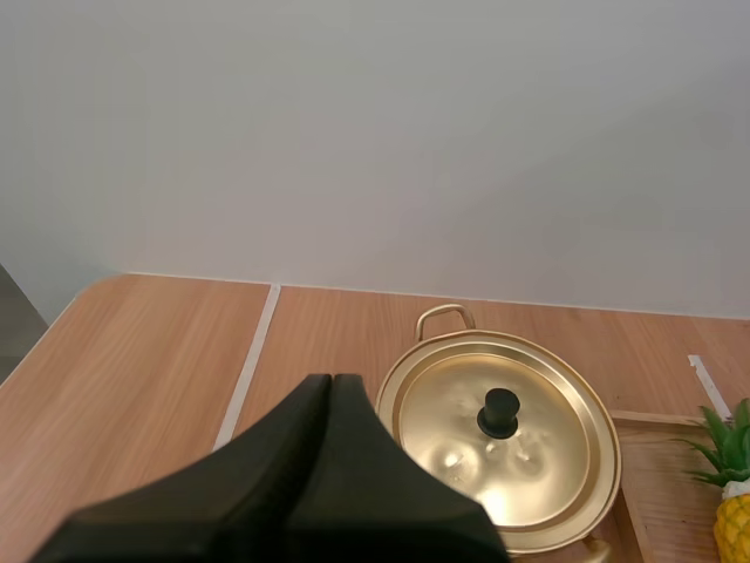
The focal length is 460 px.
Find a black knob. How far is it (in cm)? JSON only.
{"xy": [500, 411], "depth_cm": 29.7}
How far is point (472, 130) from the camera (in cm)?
37.9
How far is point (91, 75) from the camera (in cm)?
37.0
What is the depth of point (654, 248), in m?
0.446
